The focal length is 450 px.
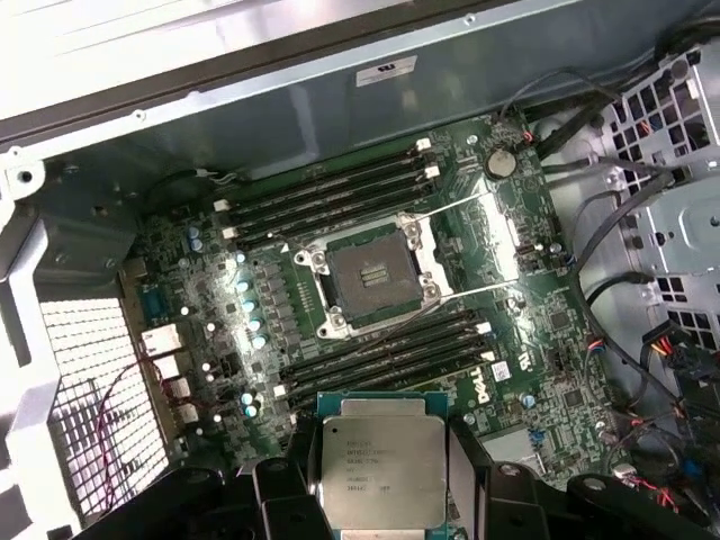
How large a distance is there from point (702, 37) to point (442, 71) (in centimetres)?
17.3

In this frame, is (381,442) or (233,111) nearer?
(381,442)

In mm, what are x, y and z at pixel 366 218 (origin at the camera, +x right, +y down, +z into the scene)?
(6, -43, 326)

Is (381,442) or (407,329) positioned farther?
(407,329)

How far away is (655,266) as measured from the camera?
0.256 metres

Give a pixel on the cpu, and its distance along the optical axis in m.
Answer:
(383, 471), 0.146 m

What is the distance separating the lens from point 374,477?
14.6cm

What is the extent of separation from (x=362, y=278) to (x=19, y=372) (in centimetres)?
20.3

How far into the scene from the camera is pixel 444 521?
147mm

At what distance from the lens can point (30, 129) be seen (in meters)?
0.172

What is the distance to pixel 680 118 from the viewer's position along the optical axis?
274mm

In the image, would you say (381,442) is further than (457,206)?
No

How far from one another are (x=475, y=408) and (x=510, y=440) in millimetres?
32

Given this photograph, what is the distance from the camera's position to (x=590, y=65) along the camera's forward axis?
0.974 ft

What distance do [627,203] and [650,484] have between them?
20.2cm

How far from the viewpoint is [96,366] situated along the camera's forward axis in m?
0.231

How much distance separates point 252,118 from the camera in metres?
0.223

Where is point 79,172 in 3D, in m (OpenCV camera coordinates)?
(-0.137, -0.052, 0.216)
